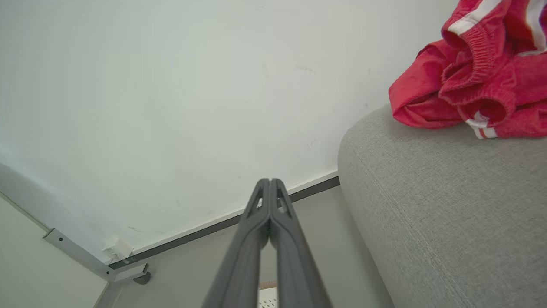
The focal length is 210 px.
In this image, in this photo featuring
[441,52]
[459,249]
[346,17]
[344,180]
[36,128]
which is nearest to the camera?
[459,249]

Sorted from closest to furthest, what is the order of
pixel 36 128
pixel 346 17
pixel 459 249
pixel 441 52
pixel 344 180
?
pixel 459 249
pixel 441 52
pixel 344 180
pixel 346 17
pixel 36 128

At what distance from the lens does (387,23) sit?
56.0cm

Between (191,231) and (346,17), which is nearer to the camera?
(346,17)

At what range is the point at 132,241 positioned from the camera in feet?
3.034

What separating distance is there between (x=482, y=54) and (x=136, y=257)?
4.147ft

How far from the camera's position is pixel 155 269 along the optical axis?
869 mm

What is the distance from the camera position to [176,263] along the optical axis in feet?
2.764

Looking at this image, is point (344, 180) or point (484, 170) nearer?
point (484, 170)

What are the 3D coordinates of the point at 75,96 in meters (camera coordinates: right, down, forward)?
(-0.595, -0.173, 0.627)

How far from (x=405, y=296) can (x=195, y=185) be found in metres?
0.717

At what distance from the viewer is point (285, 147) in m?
0.722

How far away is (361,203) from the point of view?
1.096 ft

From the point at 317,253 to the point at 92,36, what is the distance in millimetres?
854

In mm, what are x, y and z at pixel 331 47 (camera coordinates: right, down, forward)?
(153, -282, 586)

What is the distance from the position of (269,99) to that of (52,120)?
700 millimetres

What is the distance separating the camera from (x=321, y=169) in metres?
0.768

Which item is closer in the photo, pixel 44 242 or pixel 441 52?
pixel 441 52

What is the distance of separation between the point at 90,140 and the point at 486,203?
956 mm

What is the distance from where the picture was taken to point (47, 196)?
799 mm

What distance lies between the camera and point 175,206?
2.730ft

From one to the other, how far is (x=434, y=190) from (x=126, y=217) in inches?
40.64

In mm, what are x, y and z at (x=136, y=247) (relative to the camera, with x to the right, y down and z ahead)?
(-638, 434, 942)
